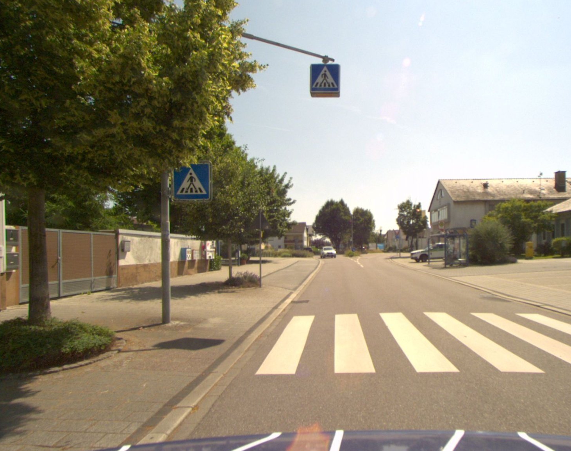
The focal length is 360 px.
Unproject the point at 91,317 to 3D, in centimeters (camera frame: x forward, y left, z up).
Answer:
(873, 428, -213)

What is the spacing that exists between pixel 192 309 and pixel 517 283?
1215 cm

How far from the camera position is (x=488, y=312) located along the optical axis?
26.5ft

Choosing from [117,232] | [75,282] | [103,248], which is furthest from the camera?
[117,232]

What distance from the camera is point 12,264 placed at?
9151 millimetres

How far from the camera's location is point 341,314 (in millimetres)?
8777

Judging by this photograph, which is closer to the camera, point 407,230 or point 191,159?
point 191,159

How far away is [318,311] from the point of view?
31.2ft

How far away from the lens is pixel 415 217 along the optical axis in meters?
45.0

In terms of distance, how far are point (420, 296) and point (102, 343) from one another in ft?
29.4

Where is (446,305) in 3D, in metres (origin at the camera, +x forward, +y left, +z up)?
(9.09, -4.50, -2.21)

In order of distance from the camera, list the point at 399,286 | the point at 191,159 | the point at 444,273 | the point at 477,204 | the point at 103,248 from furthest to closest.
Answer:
1. the point at 477,204
2. the point at 444,273
3. the point at 399,286
4. the point at 103,248
5. the point at 191,159

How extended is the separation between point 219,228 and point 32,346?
332 inches

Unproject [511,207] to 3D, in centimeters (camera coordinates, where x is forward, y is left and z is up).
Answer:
(2971, -2064, 169)

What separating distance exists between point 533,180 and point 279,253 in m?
39.6

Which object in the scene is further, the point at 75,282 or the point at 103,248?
the point at 103,248

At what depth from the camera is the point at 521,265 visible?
20.6 m

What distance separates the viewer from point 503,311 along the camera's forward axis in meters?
8.16

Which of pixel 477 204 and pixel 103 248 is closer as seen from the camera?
pixel 103 248

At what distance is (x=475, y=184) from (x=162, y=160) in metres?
52.7

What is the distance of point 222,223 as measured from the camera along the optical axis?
44.0 feet

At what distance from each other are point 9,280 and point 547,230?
35874mm

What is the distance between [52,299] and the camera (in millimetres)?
10375
